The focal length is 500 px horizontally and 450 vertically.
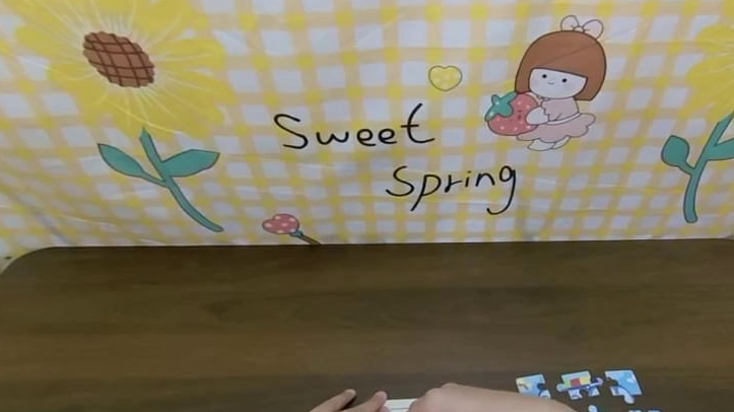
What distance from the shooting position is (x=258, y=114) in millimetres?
520

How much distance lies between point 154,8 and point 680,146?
549mm

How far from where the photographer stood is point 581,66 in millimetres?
474

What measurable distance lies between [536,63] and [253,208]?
1.254ft

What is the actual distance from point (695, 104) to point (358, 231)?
1.425ft

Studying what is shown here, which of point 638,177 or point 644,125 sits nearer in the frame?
point 644,125

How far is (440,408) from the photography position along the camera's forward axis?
384mm

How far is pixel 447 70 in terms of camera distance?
1.572 ft

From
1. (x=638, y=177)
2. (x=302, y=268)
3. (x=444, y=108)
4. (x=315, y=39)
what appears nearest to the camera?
(x=315, y=39)

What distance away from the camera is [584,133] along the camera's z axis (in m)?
0.526

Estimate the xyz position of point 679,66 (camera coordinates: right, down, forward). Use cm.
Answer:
(31.3, -15.7, 46.7)

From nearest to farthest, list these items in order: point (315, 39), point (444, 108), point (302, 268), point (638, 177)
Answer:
1. point (315, 39)
2. point (444, 108)
3. point (638, 177)
4. point (302, 268)

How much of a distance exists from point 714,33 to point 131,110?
572 mm

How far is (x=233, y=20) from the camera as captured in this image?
45.0 cm

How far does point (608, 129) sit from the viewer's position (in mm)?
522

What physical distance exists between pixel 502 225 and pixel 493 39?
282mm

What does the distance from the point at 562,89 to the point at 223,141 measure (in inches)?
14.02

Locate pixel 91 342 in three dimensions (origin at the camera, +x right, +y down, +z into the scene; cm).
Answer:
(-29.7, 16.7, 58.7)

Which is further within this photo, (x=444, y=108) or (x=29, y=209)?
(x=29, y=209)

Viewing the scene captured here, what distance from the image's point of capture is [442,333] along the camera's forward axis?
541mm

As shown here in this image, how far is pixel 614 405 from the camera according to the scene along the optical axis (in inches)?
17.87

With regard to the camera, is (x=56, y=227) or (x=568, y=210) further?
(x=56, y=227)

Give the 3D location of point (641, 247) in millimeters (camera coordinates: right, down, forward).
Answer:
(372, 61, 623)
